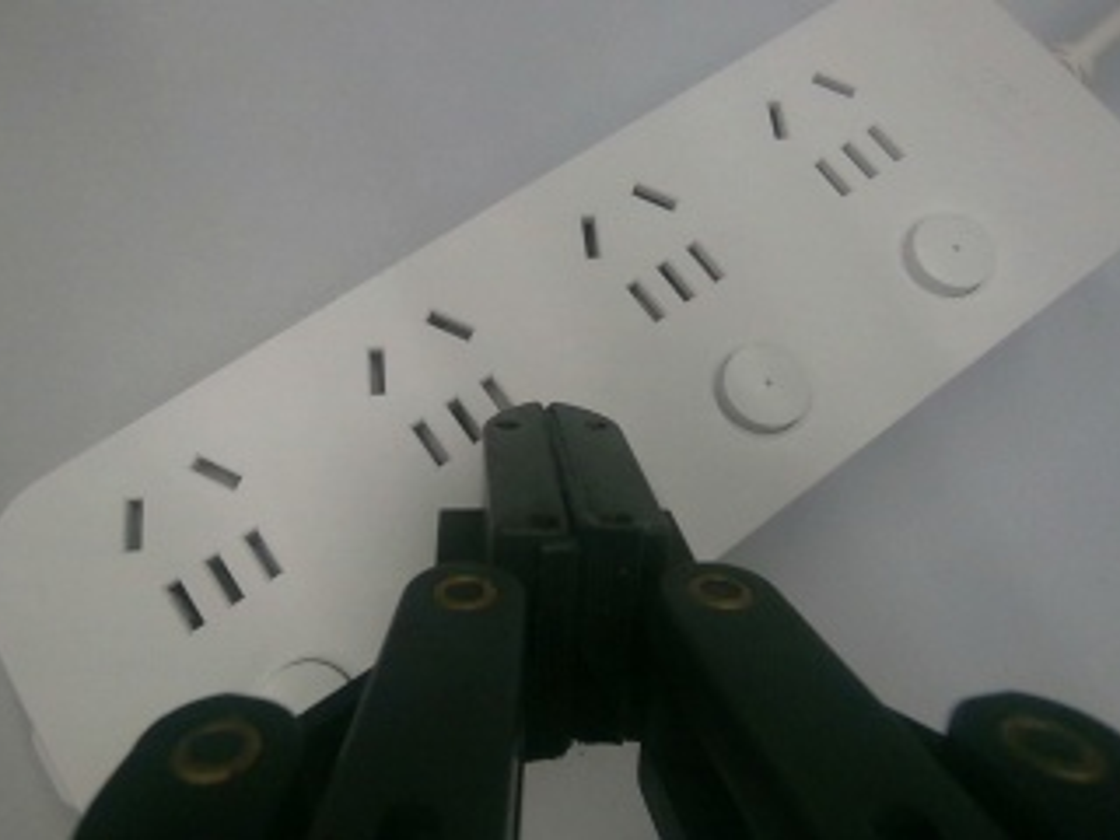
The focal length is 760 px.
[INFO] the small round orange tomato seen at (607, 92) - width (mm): no small round orange tomato in view
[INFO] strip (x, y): (330, 421)
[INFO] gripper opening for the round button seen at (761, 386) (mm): 14
